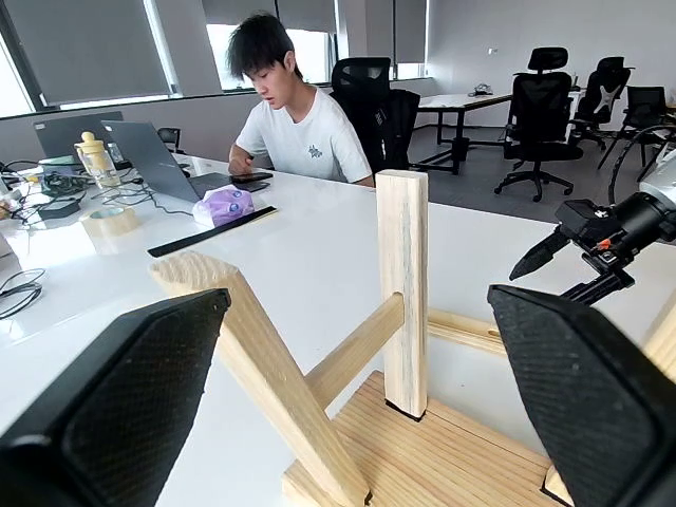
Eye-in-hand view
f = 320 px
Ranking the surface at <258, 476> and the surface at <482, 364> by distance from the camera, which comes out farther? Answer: surface at <482, 364>
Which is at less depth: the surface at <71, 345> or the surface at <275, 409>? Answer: surface at <275, 409>
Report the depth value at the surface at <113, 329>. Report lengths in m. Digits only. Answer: 0.064
